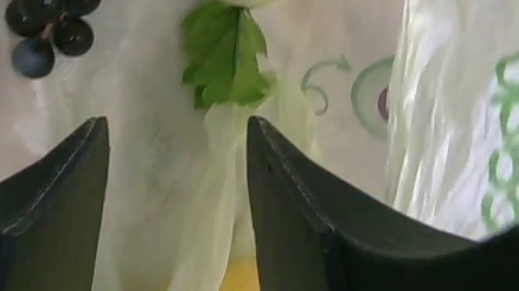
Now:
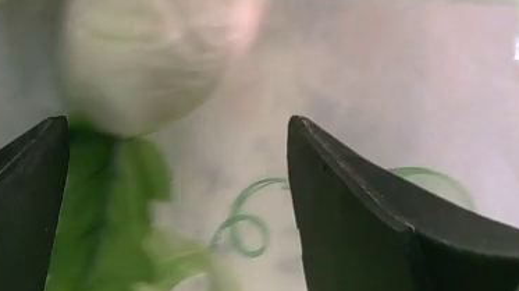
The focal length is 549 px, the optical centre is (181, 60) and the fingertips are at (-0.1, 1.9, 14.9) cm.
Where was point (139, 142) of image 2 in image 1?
[249, 16]
